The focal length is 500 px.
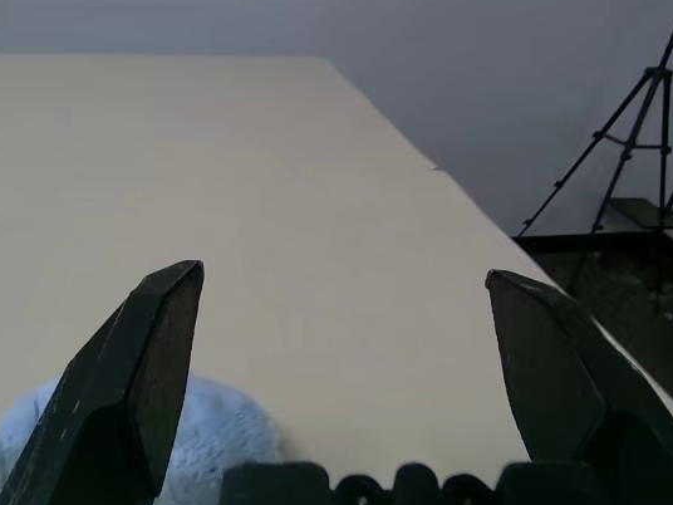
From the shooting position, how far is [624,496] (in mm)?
77

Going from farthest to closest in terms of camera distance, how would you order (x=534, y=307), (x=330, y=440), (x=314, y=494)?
(x=330, y=440) > (x=534, y=307) > (x=314, y=494)

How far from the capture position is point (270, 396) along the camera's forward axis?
0.799 feet

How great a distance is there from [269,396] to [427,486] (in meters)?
0.193

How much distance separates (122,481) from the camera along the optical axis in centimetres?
7.7

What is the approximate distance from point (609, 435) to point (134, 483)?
3.04 inches

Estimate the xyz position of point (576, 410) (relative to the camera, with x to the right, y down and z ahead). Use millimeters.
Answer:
(41, 27, 86)

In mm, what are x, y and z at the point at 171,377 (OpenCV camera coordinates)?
(-32, 24, 95)

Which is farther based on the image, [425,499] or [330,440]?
[330,440]

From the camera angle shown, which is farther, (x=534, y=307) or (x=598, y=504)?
(x=534, y=307)

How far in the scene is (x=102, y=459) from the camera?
2.83 inches

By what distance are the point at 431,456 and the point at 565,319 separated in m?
0.148

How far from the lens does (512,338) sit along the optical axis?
0.371 feet

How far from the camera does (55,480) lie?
0.197 feet

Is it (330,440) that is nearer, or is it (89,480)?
(89,480)

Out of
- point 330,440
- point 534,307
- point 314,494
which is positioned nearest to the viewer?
point 314,494

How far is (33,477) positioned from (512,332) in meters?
0.095

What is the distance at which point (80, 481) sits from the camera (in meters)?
0.066

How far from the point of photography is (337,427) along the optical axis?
23.1 centimetres

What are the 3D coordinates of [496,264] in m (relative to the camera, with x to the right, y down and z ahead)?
(0.111, 0.008, 0.350)

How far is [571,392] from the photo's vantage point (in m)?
0.088

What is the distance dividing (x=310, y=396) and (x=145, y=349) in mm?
173
